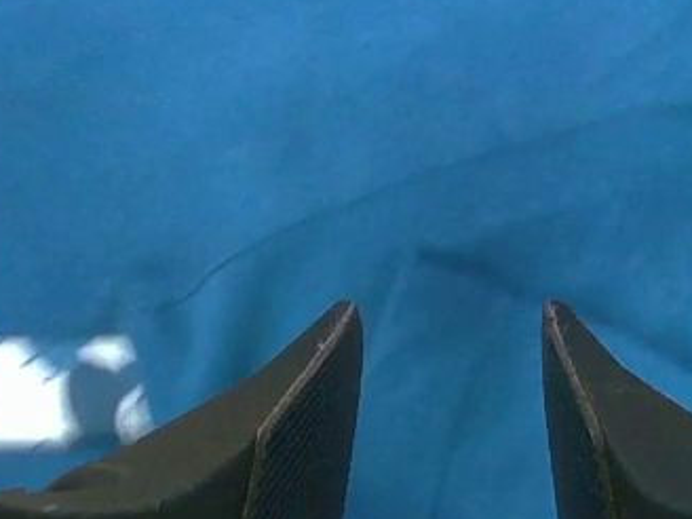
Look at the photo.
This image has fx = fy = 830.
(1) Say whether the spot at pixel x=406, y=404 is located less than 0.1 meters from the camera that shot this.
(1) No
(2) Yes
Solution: 1
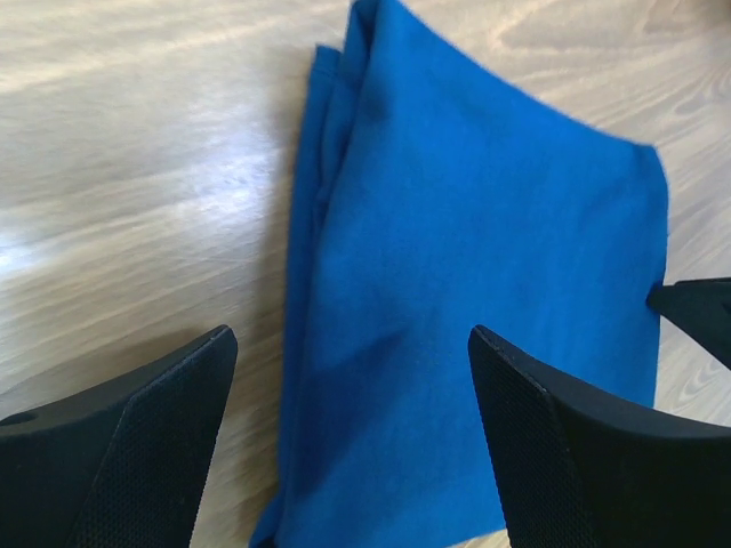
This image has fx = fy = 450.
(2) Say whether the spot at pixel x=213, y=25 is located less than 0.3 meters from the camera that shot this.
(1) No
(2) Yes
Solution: 2
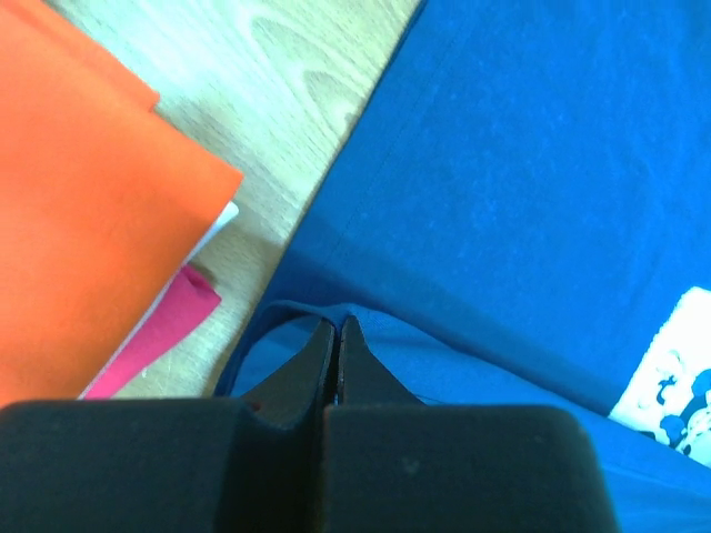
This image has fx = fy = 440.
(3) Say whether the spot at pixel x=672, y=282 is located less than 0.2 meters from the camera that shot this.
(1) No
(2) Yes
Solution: 1
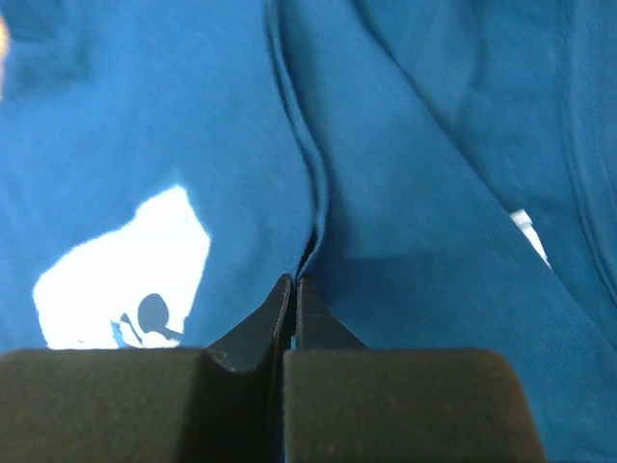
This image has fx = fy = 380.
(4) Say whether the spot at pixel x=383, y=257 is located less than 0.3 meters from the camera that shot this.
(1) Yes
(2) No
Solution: 1
